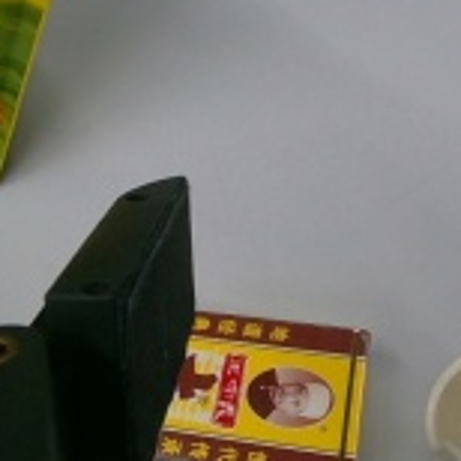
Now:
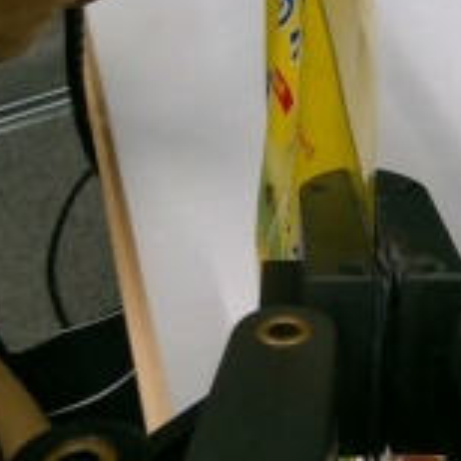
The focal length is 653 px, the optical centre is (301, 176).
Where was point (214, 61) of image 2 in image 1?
out of view
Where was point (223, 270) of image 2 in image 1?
out of view
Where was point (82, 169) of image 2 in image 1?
out of view
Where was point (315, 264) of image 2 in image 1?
on the gripper
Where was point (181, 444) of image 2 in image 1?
on the gripper
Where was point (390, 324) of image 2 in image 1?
on the gripper
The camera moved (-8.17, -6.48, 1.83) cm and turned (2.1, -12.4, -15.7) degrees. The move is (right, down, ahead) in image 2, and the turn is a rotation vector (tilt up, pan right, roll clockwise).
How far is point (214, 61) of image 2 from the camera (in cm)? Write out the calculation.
In image 1: out of view, so can't triangulate
Depth by eye ≈ 44.9 cm
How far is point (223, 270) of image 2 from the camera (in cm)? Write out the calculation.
In image 1: out of view, so can't triangulate
Depth by eye ≈ 35.1 cm
